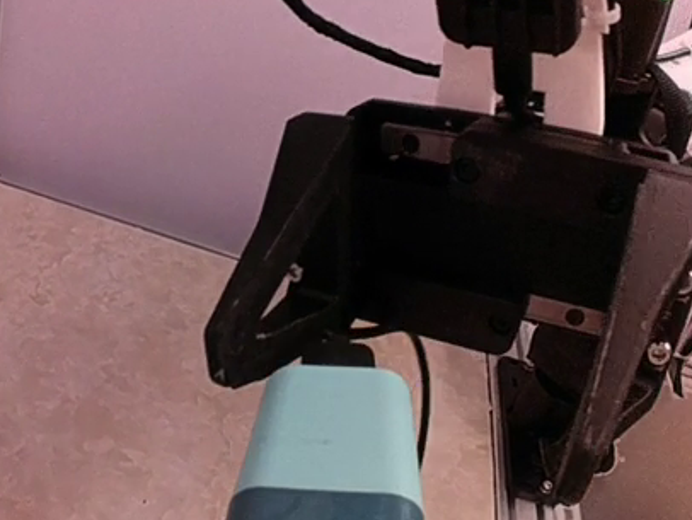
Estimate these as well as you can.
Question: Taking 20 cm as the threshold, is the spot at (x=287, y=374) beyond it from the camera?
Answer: No.

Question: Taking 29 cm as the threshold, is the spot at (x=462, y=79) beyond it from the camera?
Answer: No.

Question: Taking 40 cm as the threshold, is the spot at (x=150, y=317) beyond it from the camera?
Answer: Yes.

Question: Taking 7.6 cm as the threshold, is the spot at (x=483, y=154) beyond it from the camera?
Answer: Yes.

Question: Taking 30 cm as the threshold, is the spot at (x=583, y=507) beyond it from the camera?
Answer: Yes.

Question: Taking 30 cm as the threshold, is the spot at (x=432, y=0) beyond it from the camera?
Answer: Yes.

